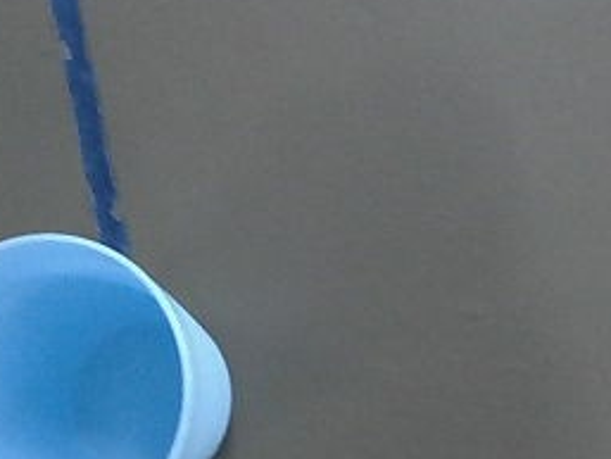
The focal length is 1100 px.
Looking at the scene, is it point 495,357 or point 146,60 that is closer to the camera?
point 495,357

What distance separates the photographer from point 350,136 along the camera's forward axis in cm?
35.0

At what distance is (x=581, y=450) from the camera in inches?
12.68

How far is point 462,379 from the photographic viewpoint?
0.33m

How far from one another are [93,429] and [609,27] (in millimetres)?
204

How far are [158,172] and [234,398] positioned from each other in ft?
0.26

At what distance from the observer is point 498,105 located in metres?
0.34

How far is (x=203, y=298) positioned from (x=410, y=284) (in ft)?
0.22

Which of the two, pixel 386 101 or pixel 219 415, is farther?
pixel 386 101

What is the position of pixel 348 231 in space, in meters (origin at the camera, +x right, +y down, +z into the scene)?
(0.013, 0.001, 0.345)

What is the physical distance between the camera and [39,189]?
1.202ft

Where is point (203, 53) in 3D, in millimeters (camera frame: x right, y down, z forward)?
(-34, -58, 364)

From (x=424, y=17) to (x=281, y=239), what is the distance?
0.08 m

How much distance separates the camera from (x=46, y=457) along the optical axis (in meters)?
0.33

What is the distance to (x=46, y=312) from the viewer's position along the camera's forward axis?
0.32 meters

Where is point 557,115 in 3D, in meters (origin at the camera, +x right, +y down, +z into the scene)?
(0.078, -0.035, 0.340)

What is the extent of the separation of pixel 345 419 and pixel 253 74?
0.12m

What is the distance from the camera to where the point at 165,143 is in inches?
14.22

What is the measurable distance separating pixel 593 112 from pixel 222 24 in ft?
0.40

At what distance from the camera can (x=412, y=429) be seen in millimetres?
331

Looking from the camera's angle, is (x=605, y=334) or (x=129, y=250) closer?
(x=605, y=334)
